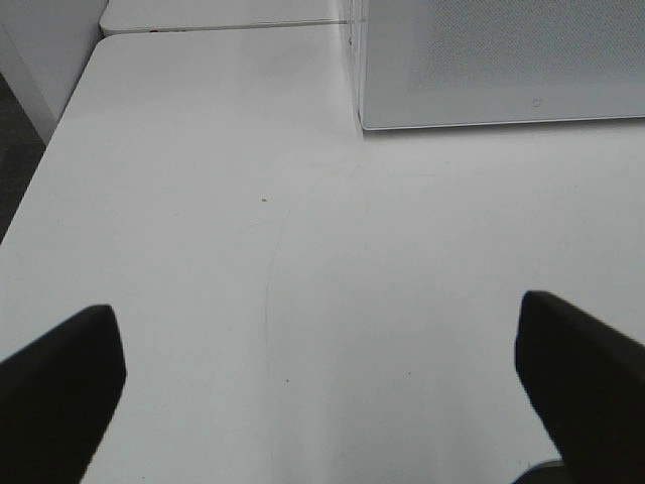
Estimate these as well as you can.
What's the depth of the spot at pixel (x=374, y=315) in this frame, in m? roughly 0.411 meters
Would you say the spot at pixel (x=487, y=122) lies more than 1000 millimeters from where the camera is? no
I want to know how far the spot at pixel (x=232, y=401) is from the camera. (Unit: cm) roughly 37.1 centimeters
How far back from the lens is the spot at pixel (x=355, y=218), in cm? roughly 47.9 centimeters
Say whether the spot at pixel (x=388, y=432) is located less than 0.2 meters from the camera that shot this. no
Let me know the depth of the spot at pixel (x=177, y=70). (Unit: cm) roughly 65.4 centimeters
